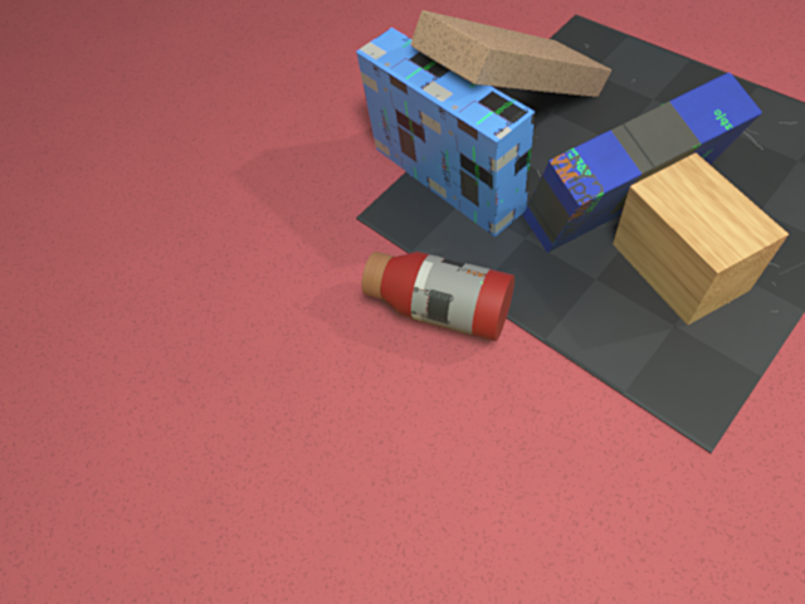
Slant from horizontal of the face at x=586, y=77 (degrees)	90
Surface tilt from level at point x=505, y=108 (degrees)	0
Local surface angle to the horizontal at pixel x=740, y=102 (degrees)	16
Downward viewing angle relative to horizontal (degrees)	58
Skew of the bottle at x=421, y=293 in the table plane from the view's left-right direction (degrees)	21
